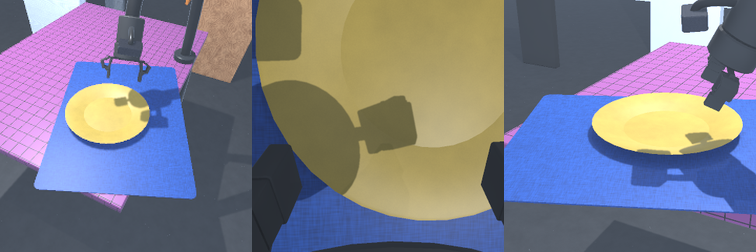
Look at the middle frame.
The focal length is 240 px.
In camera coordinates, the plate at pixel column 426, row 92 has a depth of 0.190 metres.
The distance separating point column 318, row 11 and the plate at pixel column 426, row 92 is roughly 0.099 metres.
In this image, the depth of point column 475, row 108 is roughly 0.192 metres.
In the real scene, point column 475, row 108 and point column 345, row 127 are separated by 0.107 metres, point to point.
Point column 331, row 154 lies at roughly 0.179 metres from the camera.
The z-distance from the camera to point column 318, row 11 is 0.176 metres.
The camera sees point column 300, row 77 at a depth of 0.176 metres.
